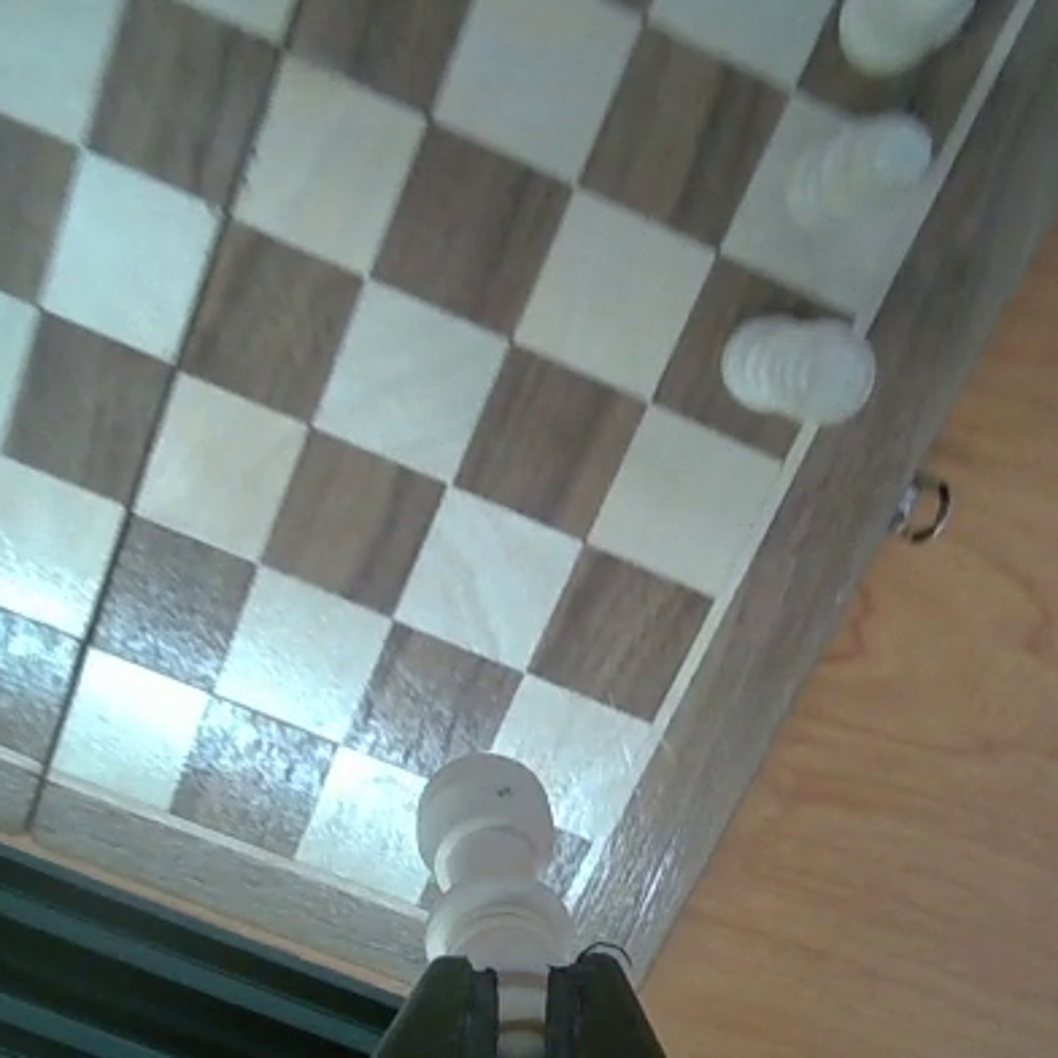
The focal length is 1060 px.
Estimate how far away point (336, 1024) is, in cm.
27.8
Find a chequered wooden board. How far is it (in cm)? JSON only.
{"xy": [187, 398], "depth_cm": 20.8}
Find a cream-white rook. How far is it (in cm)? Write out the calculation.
Location: (889, 33)
Edges: (840, 35), (954, 35)
Size in pixels = 954 − 840 = 114 px
True size ≈ 2.0 cm
Depth = focal length × true size / size in pixels = 1060 × 2.0 / 114 = 18.6 cm
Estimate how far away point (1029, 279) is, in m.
0.224
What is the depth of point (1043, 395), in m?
0.231
